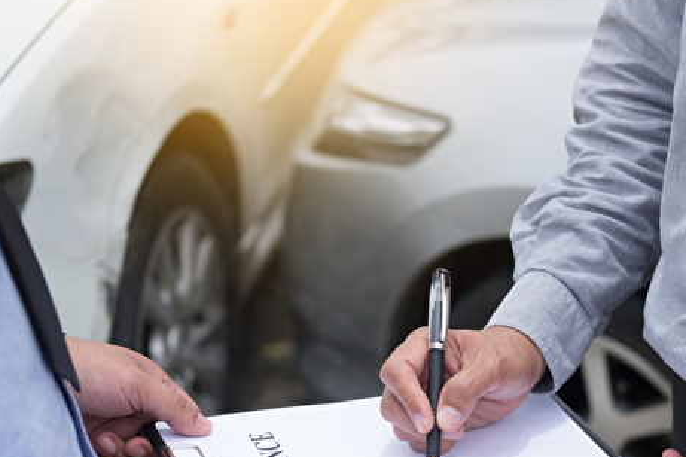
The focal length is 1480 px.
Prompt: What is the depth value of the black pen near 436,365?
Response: 97.0 cm

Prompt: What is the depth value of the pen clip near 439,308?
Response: 99.0 cm

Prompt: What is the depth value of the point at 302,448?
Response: 95.5 cm

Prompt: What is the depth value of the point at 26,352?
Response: 80.7 cm

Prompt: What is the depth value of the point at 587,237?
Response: 102.8 cm

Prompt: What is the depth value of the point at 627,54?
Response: 104.3 cm

